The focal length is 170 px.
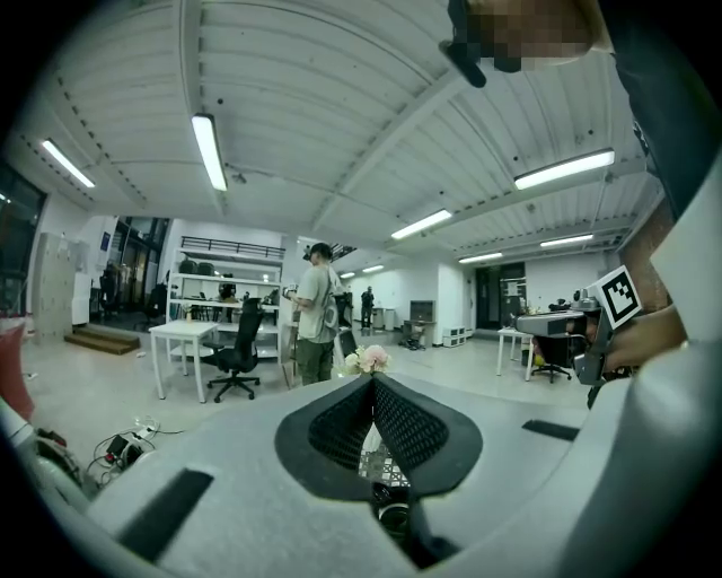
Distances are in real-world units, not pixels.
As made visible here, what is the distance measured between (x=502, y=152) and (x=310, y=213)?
10.636 feet

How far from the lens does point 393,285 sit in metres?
5.69

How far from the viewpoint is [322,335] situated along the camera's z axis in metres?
1.39

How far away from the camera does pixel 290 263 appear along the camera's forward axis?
11.061 ft

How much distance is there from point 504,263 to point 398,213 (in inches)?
181.93

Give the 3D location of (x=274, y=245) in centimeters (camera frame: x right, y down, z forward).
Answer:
(-423.1, -202.8, 709.3)

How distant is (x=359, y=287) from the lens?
607.9cm

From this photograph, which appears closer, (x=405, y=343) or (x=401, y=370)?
(x=401, y=370)

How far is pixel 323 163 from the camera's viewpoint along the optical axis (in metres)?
1.85

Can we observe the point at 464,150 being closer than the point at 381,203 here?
Yes

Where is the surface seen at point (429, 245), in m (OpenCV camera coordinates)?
(1.717, -1.244, 4.542)

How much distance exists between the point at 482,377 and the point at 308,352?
2.70 metres

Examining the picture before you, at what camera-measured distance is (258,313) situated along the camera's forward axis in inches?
66.31

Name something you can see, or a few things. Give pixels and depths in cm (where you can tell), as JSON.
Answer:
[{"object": "teapot", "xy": [392, 516]}, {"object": "person", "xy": [316, 327], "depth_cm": 137.5}]

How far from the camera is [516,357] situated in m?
2.94

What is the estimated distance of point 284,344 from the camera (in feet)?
9.28

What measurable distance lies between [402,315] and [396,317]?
0.785 ft

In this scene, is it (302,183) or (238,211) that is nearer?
(302,183)
